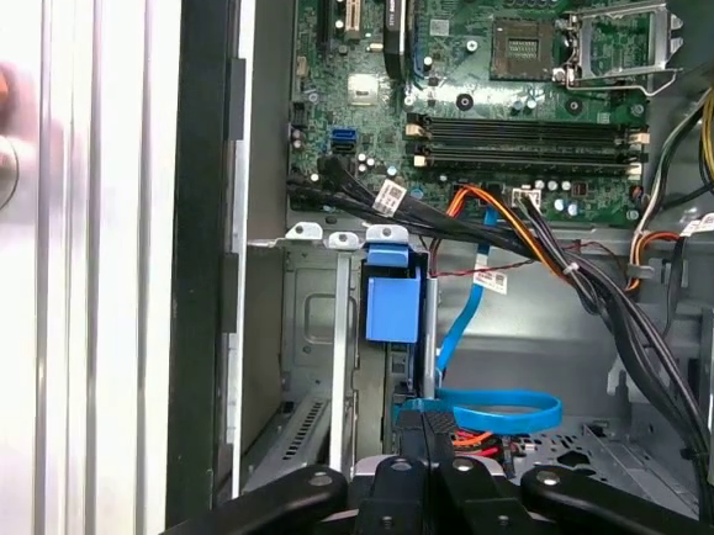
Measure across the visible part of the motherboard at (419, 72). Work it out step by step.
Physical size ~ 23.3 cm
Endpoints: (294, 66), (639, 85)
Size in pixels = sqrt((639 - 294)**2 + (85 - 66)**2) = 346 px
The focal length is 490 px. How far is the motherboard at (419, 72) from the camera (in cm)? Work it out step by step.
Depth = focal length * physical size / size in pixels = 490 * 23.3 / 346 = 33.0 cm
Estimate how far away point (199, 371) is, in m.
0.19
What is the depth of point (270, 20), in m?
0.28
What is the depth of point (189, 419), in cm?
18.8
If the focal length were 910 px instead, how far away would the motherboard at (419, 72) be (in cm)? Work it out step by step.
Depth = focal length * physical size / size in pixels = 910 * 23.3 / 346 = 61.3 cm
